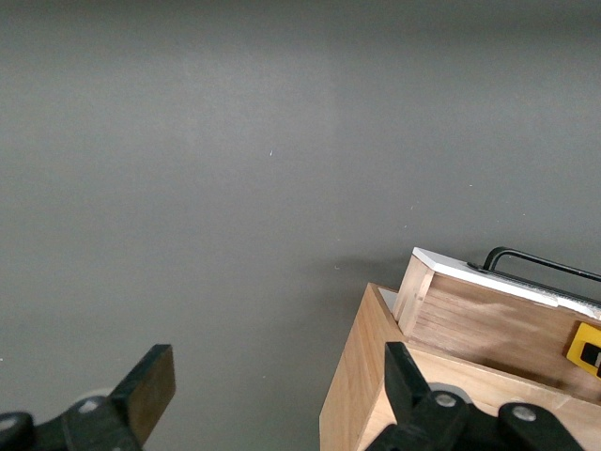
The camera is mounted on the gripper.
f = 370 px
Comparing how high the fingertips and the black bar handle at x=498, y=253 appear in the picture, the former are lower.
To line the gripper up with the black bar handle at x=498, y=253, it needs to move 23.0 cm right.
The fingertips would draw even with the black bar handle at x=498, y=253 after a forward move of 24.8 cm.
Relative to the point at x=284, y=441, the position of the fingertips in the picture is higher.
